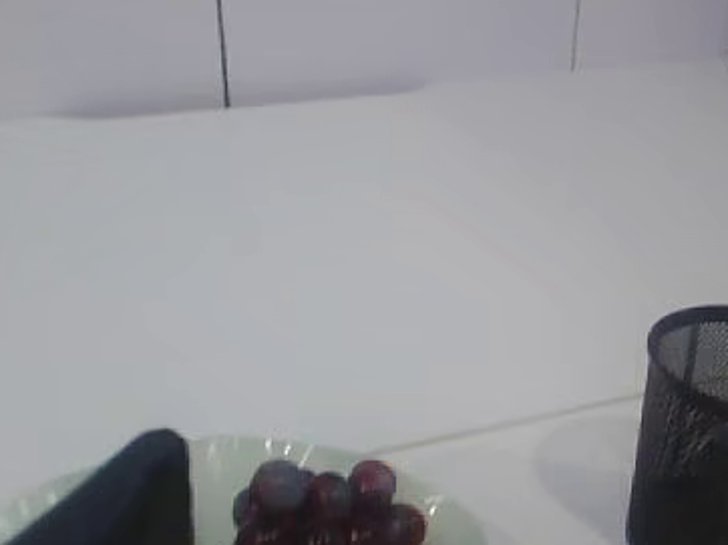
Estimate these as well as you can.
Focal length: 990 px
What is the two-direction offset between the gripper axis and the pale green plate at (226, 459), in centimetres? It's 8.7cm left and 16.3cm down in the gripper's frame.
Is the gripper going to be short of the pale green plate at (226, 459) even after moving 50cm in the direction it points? No.
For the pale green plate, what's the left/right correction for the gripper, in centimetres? Looks like 8.7cm left.
